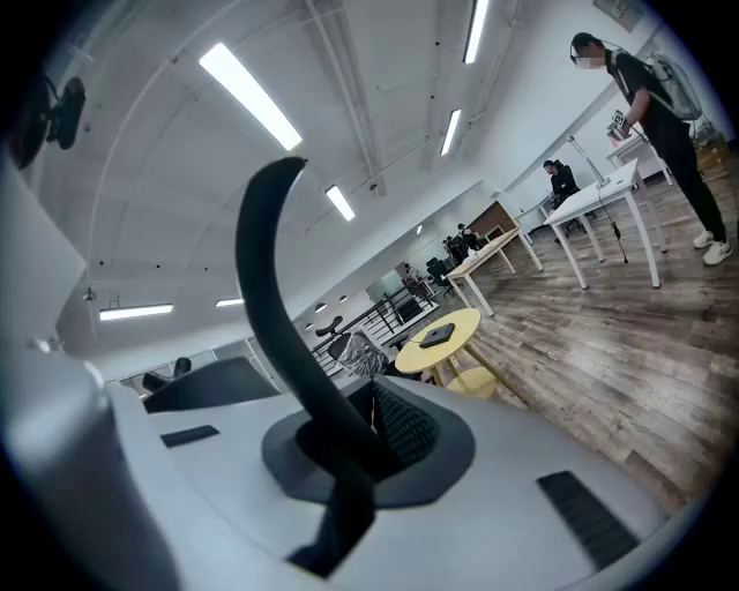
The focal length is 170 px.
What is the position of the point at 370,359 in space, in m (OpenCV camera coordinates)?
(-0.005, 0.686, 1.701)

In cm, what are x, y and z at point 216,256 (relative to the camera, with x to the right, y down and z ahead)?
(-338.2, -77.5, 305.7)

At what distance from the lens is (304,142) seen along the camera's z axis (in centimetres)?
216.6

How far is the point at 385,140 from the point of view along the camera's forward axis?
2825 millimetres

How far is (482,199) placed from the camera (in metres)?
4.856

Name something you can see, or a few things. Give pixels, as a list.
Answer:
- thin curved handle (275, 306)

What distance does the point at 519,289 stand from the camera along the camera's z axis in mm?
2207

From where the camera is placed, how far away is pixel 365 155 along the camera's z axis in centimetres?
289.9

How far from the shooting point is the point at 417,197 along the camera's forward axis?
4490mm

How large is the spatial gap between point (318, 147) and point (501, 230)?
6192mm

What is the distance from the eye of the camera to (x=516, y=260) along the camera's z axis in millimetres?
3259

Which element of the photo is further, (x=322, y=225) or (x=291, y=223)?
(x=322, y=225)

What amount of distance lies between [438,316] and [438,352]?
318.9 cm

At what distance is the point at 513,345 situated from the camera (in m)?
1.389

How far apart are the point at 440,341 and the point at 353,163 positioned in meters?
3.769

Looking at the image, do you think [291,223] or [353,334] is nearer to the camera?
[353,334]

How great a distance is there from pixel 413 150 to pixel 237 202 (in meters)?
3.450

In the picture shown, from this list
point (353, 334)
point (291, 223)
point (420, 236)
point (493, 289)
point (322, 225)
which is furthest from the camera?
point (420, 236)
